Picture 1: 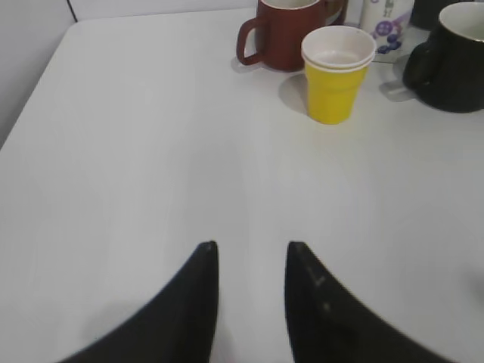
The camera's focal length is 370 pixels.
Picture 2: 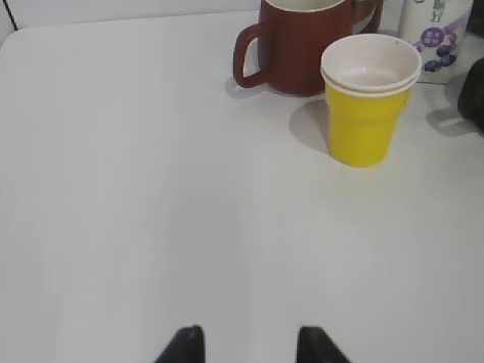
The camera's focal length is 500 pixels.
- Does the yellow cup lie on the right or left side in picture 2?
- right
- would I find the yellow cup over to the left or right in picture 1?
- right
